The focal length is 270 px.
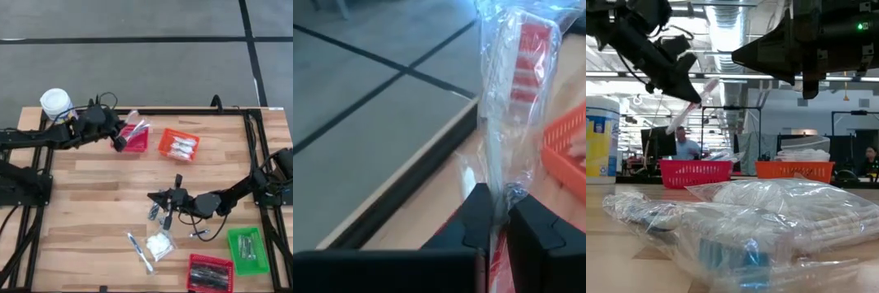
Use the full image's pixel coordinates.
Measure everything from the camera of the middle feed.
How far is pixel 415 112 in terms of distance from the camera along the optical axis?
189.8 centimetres

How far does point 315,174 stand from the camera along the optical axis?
1676 mm

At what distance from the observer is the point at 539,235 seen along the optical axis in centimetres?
6.1

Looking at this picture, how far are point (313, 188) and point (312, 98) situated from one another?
3.060ft

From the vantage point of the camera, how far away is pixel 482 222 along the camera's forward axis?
0.070 m

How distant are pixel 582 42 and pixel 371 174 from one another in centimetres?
132.7

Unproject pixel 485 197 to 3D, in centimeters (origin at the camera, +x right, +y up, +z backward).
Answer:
(1.6, -1.7, -8.8)

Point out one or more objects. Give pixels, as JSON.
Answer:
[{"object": "clear-wrapped slim toiletry stick", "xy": [509, 72]}]

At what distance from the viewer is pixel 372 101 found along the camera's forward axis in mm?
2068

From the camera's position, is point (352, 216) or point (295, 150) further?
point (295, 150)

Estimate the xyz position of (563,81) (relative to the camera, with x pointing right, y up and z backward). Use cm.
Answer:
(21.9, 11.5, -44.8)

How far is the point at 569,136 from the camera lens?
33.1cm

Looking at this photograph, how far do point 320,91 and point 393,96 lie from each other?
0.653m

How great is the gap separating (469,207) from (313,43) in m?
3.332

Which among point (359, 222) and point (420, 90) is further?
point (420, 90)

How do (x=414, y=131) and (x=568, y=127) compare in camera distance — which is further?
(x=414, y=131)

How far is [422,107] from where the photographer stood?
1.918 meters

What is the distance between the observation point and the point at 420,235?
31.2 cm
